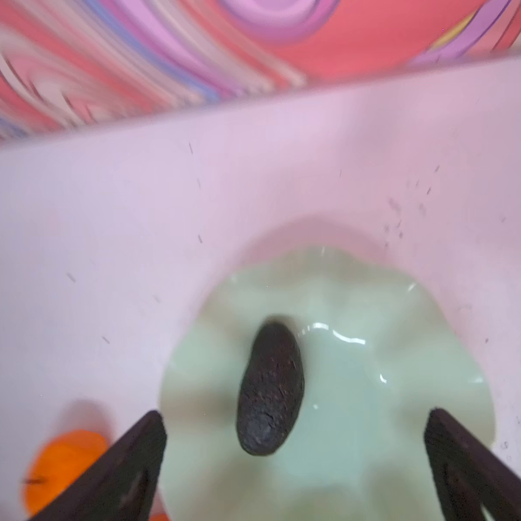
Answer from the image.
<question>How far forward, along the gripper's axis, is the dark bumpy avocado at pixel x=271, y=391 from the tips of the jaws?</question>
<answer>Roughly 9.0 centimetres ahead of the tips.</answer>
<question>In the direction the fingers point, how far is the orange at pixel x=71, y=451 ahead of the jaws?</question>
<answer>Roughly 8.5 centimetres.</answer>
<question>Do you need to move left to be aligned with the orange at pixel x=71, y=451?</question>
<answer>Yes</answer>
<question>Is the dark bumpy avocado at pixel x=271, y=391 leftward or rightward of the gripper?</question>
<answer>That's left.</answer>
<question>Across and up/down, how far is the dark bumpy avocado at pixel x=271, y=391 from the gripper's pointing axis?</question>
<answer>Move the gripper 1.3 centimetres to the left and 9.1 centimetres down.</answer>
